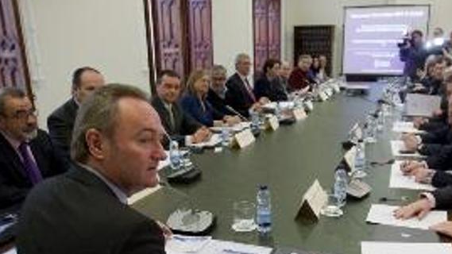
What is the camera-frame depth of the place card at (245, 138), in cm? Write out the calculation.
Opposite edges: (234, 143), (253, 133)
Real size across the view: about 13.7 cm
Size in pixels = sqrt((253 - 234)^2 + (143 - 133)^2) = 21 px
Focal length: about 440 px
Depth = focal length * real size / size in pixels = 440 * 13.7 / 21 = 287.0 cm
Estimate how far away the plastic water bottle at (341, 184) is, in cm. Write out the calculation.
Opposite edges: (342, 167), (338, 206)
Real size across the view: about 16.3 cm
Size in pixels = sqrt((342 - 338)^2 + (206 - 167)^2) = 39 px
Depth = focal length * real size / size in pixels = 440 * 16.3 / 39 = 183.9 cm
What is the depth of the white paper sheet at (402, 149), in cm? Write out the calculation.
Opposite edges: (391, 154), (420, 154)
Real size across the view: about 17.9 cm
Size in pixels = 420 - 391 = 29 px
Depth = focal length * real size / size in pixels = 440 * 17.9 / 29 = 271.6 cm
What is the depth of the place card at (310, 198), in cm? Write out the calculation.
Opposite edges: (318, 180), (296, 219)
Real size across the view: about 16.8 cm
Size in pixels = sqrt((318 - 296)^2 + (219 - 180)^2) = 45 px
Depth = focal length * real size / size in pixels = 440 * 16.8 / 45 = 164.3 cm
